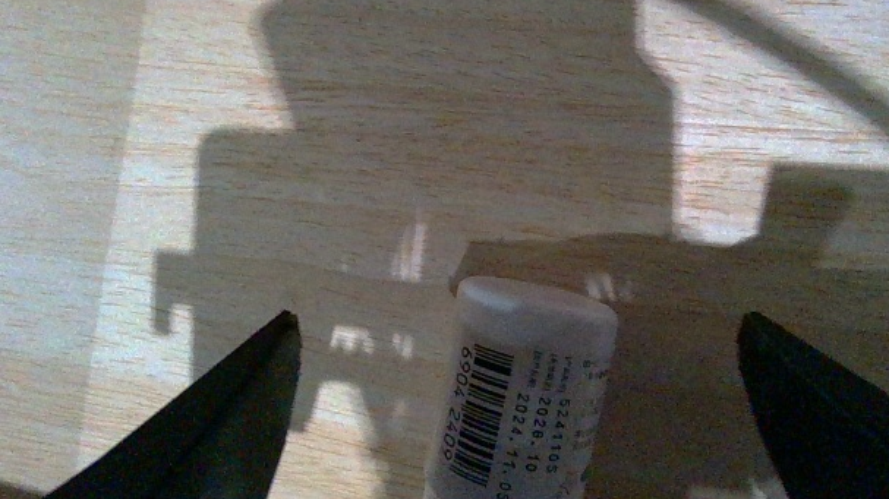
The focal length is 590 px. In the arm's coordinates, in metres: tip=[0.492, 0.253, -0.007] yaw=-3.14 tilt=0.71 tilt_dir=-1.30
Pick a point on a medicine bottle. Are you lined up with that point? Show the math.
Medicine bottle: pixel (520, 419)
Spot straight below the gripper: (514, 335)
Error right in the image ≈ 0.001 m
Error up in the image ≈ -0.013 m
Image right, in the arm's axes = (cos(yaw), sin(yaw)) = (cos(-3.14), sin(-3.14)) = (-1.000, -0.002)
Image up, in the arm's axes = (-sin(yaw), cos(yaw)) = (0.002, -1.000)
Move = error right × image right + error up × image up = 0.001 × (-1.000, -0.002) + (-0.013) × (0.002, -1.000) = (-0.001, 0.013) m
Goal = tip + move = (0.492, 0.253) + (-0.001, 0.013) = (0.491, 0.266) m
Length of the move = √((-0.001)² + 0.013²) = 0.013 m
Lined up (within 0.02 m)? 0.013 < 0.02, so yes
